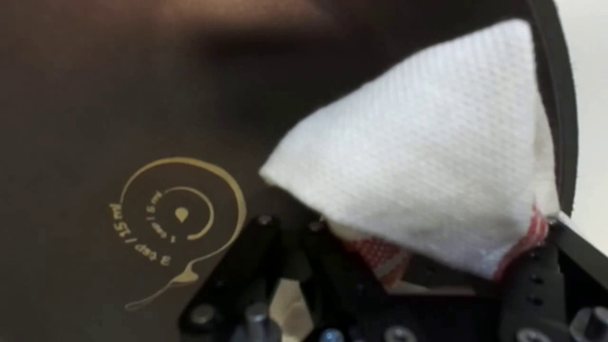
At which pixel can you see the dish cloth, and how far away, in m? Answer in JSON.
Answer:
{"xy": [418, 143], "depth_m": 0.107}

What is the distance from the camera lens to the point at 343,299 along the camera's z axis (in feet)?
0.294

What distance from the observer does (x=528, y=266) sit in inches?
3.98

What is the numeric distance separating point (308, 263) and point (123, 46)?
123mm

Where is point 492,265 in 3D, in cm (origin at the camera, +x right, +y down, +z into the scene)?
(6.1, 3.1, 11.3)

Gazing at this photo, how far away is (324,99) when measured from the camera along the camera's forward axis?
0.165 metres

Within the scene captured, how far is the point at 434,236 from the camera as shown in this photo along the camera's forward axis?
0.371 feet

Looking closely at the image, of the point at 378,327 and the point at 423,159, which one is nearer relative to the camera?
the point at 378,327

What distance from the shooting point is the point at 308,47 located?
0.510 feet

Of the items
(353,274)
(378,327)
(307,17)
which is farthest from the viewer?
(307,17)

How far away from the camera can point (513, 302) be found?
8.7cm

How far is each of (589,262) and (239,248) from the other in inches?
4.25

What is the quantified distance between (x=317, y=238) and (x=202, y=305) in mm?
46

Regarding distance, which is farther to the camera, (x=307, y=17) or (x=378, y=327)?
(x=307, y=17)

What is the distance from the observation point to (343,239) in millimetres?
121

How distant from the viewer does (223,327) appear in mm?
87

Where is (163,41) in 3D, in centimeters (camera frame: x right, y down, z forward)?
(-6.2, -5.8, 15.4)
